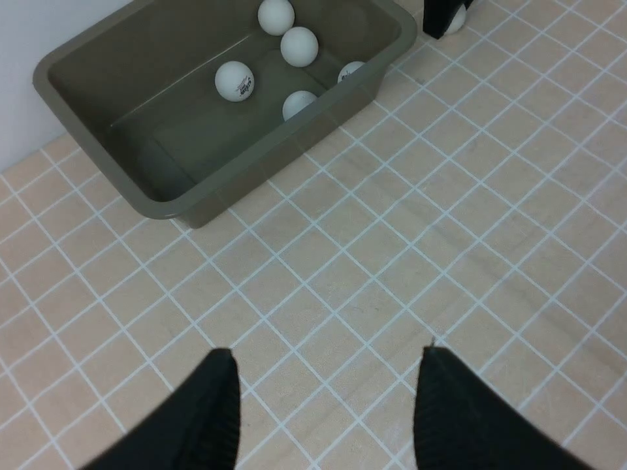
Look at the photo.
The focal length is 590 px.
From where the camera stands, is point (223, 414) or point (132, 375) closer? Format: JSON

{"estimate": "point (223, 414)"}

Guess how far point (226, 85) is from the lens. [millimetres] Format: JSON

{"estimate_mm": 597}

What distance separates point (77, 82) from the camera? [millimetres] Format: JSON

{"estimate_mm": 573}

What's the length of the vector from point (223, 414) to point (77, 82)? [millimetres] Format: JSON

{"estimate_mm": 549}

Which one is deeper in the image, point (226, 87) or point (36, 373)? Format: JSON

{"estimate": "point (226, 87)"}

Work out how far point (560, 134) is from the camera's viewpoint. [millimetres] Format: JSON

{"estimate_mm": 580}

